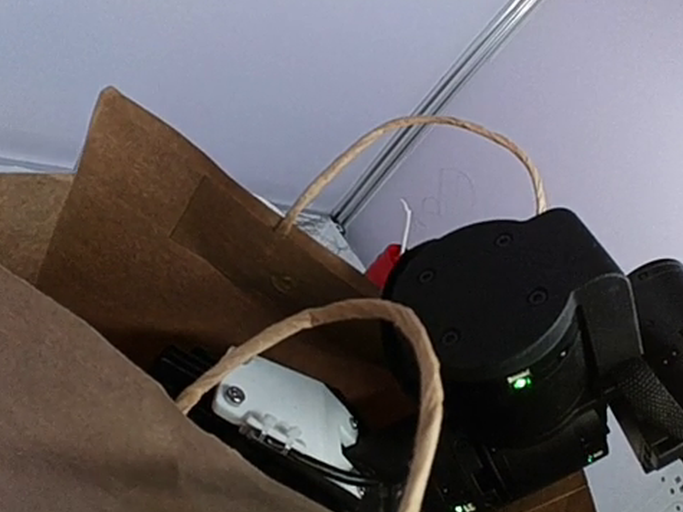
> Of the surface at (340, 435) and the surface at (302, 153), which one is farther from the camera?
the surface at (302, 153)
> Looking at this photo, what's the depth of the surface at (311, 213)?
around 950 mm
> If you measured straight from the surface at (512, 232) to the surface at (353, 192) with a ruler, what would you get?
around 872 mm
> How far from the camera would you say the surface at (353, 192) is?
around 1009 mm
